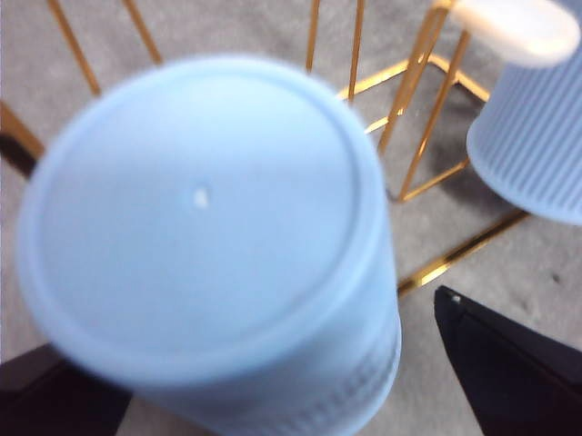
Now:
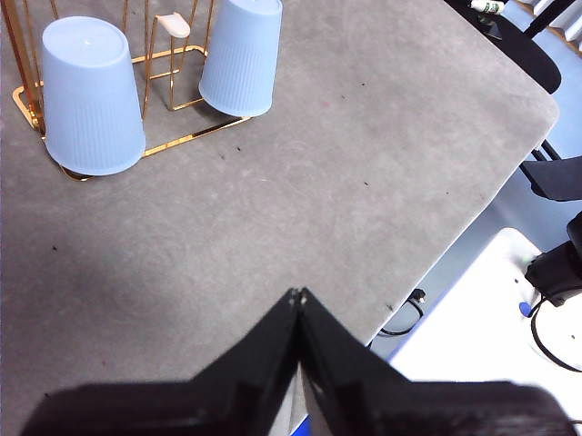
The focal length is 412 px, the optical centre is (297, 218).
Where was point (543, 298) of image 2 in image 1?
out of view
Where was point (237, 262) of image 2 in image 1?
out of view
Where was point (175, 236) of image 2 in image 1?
out of view
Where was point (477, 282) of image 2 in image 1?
out of view
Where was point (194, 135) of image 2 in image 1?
[451, 259]
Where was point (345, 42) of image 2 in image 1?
out of view
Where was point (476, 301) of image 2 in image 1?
out of view
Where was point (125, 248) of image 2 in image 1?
out of view
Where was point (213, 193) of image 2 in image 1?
hidden
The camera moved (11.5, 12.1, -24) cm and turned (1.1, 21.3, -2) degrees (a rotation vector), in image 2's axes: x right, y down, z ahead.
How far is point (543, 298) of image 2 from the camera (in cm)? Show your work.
Same point in image 1: out of view, so can't triangulate
Depth ≈ 51.7 cm
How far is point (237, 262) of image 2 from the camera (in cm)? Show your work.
Same point in image 1: out of view, so can't triangulate
Depth ≈ 41.5 cm
